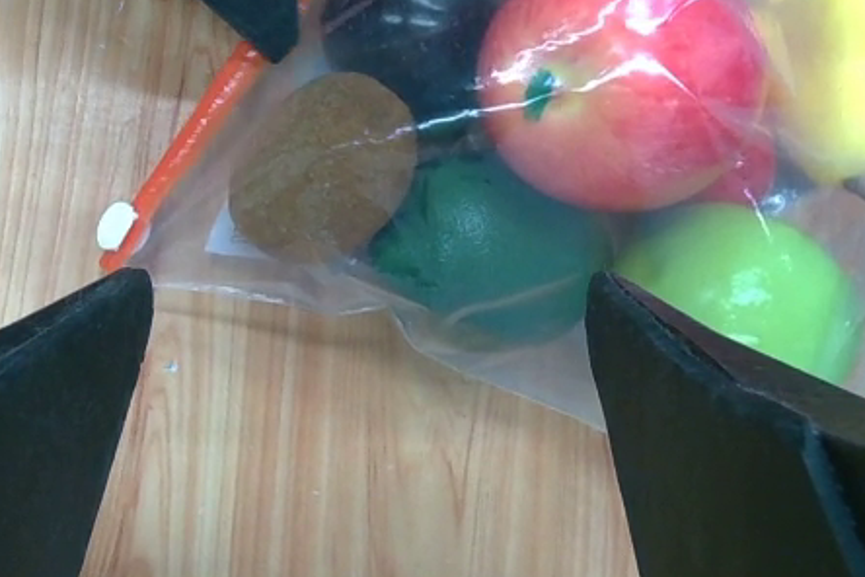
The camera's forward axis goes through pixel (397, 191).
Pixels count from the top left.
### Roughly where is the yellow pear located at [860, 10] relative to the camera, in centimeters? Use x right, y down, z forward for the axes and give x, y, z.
14.6, -5.7, 23.7

